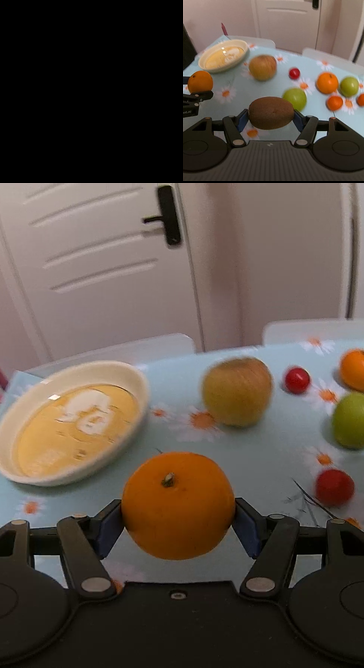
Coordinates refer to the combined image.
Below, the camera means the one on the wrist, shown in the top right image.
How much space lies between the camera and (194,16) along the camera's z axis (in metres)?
0.53

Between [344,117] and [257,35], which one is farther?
[257,35]

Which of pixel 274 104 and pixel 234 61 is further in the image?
pixel 234 61

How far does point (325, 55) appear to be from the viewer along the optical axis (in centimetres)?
31.2

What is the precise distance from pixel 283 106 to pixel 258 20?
144.1cm

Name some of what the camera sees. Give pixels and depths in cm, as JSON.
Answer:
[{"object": "kiwi", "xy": [271, 113], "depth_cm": 11.8}]

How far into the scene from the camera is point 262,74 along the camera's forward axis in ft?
0.86

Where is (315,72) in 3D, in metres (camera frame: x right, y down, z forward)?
(0.129, -0.052, 0.308)

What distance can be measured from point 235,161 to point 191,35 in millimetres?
977

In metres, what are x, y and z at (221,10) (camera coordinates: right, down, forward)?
(-0.494, -0.769, 0.742)

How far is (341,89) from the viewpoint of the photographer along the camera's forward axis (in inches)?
9.70

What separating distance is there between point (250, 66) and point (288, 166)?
256mm

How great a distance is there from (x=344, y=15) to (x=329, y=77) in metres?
0.64

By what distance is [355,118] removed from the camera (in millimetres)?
205

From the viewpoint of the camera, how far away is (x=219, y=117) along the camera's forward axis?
0.23 m

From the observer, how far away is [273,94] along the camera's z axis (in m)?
0.27

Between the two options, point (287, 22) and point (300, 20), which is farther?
point (287, 22)

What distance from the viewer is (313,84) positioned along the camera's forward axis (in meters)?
0.28
